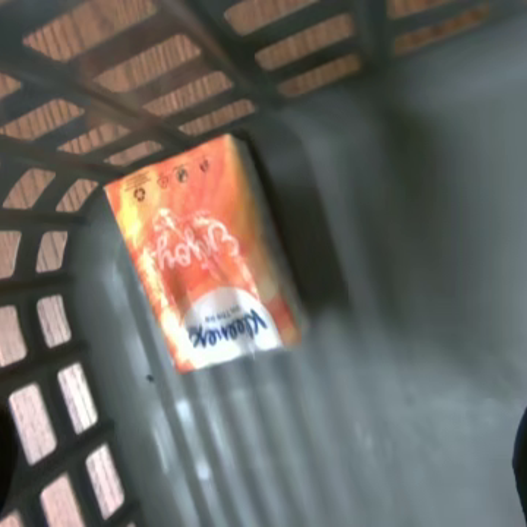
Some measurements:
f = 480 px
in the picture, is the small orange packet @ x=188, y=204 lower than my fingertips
No
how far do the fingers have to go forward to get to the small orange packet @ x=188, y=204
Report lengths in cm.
About 8.5 centimeters
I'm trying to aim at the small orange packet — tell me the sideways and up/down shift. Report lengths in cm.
Left 2.3 centimeters; up 1.9 centimeters
